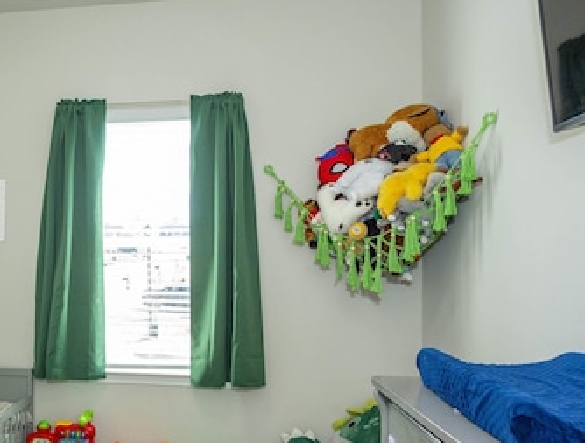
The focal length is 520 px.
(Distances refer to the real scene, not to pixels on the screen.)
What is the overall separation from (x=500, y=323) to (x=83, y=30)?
2.61 m

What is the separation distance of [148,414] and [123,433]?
0.18m

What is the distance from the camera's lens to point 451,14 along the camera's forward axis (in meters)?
2.66

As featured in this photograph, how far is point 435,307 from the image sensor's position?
8.92ft

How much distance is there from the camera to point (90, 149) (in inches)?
111

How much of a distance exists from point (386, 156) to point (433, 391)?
1.31 meters

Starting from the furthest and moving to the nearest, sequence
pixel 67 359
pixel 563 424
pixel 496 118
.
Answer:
pixel 67 359, pixel 496 118, pixel 563 424

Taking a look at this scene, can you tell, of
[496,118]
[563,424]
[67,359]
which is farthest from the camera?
[67,359]

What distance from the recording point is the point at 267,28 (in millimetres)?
3023

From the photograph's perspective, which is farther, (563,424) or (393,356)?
(393,356)

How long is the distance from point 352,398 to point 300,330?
46 centimetres

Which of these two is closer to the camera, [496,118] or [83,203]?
[496,118]

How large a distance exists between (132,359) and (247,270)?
2.89 feet

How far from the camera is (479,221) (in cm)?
227

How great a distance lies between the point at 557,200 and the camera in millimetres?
1758

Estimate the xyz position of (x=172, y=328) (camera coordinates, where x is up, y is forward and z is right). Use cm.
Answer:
(-62, 290, -69)

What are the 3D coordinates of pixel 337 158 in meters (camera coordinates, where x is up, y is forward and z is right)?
(0.30, 2.74, 0.20)

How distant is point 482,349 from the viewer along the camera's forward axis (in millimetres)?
2168

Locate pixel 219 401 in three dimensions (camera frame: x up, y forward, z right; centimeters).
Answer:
(-100, 278, -40)

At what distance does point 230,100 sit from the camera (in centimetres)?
290

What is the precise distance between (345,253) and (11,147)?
2006 millimetres

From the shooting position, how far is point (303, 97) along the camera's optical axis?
2999mm

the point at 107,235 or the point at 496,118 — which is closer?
the point at 496,118
